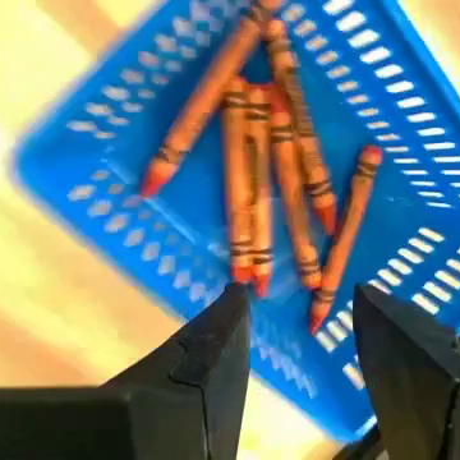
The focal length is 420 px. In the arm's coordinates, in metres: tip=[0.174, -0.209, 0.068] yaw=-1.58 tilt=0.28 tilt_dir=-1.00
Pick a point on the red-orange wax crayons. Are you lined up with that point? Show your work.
Red-orange wax crayons: pixel (243, 179)
Where the gripper would land: (255, 238)
Error right in the picture: about -0.004 m
Error up in the picture: about 0.025 m
Picture right, in the arm's axes = (cos(yaw), sin(yaw)) = (cos(-1.58), sin(-1.58)) = (-0.009, -1.000)
Picture up, in the arm's axes = (-sin(yaw), cos(yaw)) = (1.000, -0.009)
Move = error right * picture right + error up * picture up = -0.004 * (-0.009, -1.000) + 0.025 * (1.000, -0.009) = (0.025, 0.004) m
Goal = tip + move = (0.174, -0.209) + (0.025, 0.004) = (0.199, -0.205) m
Length of the move = sqrt(0.025^2 + 0.004^2) = 0.025 m
Lined up (within 0.02 m)? 0.025 >= 0.02, so no
